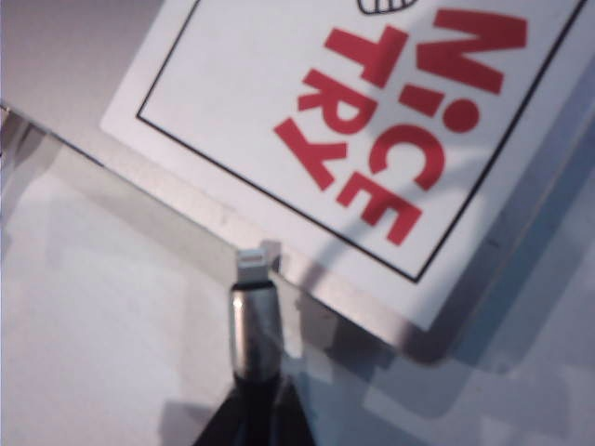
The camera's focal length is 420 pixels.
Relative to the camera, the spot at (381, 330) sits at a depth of 84 mm.
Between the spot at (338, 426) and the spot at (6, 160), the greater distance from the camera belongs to the spot at (6, 160).
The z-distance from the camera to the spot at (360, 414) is 102 mm.
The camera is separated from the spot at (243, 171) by 95 mm.
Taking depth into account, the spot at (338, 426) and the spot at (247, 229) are 53 mm apart.
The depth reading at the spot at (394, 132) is 86 mm.
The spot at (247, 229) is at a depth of 93 mm.
